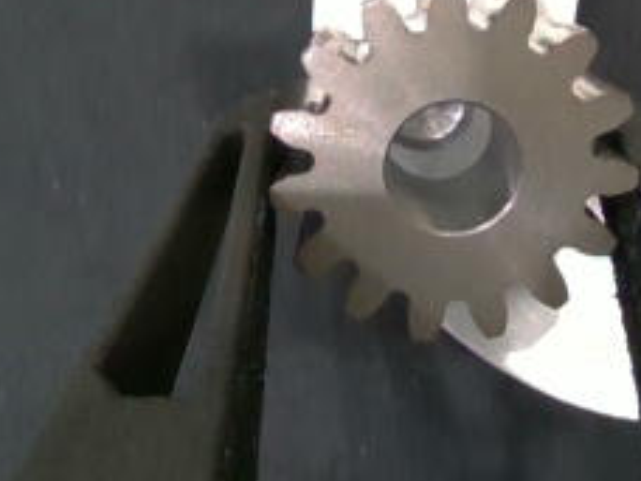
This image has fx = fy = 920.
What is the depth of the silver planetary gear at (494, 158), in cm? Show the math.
Physical size ~ 3.4 cm
Endpoints: (313, 158), (614, 158)
Size in the image = 614 - 313 = 301 px
Distance from the camera = focal length * physical size / size in the image = 920 * 3.4 / 301 = 10.4 cm
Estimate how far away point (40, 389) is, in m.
0.16
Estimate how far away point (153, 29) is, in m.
0.16
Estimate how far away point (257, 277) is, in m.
0.09
